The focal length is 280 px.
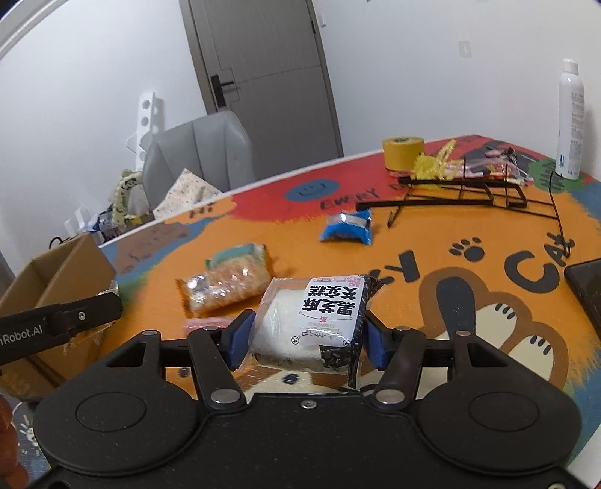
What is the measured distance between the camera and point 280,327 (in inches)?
4.78

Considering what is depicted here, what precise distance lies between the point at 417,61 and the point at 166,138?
1.028 meters

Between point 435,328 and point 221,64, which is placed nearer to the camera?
point 435,328

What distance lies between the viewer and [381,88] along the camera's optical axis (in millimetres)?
1168

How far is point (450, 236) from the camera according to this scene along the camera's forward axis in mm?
294

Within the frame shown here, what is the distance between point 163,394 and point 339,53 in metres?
1.845

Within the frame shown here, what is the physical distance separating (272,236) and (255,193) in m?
0.187

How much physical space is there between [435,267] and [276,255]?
181mm

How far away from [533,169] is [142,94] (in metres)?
2.077

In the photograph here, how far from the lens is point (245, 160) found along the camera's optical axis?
3.120ft

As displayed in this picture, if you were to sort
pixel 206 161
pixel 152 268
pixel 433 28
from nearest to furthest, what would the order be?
1. pixel 152 268
2. pixel 433 28
3. pixel 206 161

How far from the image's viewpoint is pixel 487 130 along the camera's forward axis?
655mm

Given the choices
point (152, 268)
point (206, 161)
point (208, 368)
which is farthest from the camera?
point (206, 161)

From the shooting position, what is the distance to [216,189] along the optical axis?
1.010m

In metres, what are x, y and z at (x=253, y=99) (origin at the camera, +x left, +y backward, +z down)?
(0.375, -1.706, -1.008)

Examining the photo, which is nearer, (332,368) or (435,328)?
(332,368)

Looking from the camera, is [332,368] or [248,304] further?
[248,304]

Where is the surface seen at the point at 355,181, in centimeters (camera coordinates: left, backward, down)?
(-8.1, -48.0, -11.7)

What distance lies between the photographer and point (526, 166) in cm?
41.8

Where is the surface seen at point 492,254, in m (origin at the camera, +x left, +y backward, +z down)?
(-0.195, -0.253, 0.007)

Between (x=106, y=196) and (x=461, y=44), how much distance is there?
7.468 feet

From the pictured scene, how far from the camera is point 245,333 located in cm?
11.7

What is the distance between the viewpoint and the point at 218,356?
0.250 feet
